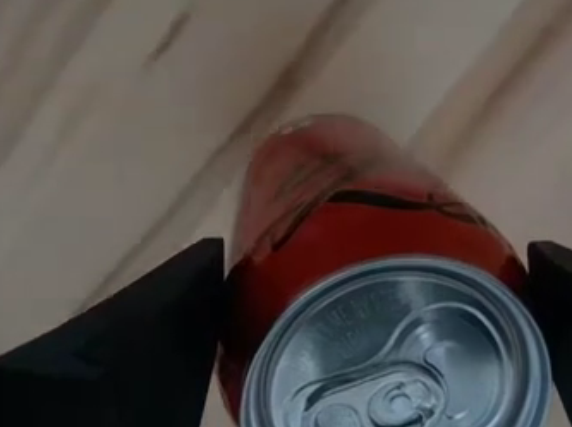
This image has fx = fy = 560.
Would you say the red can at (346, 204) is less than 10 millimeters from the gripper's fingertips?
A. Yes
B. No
B.

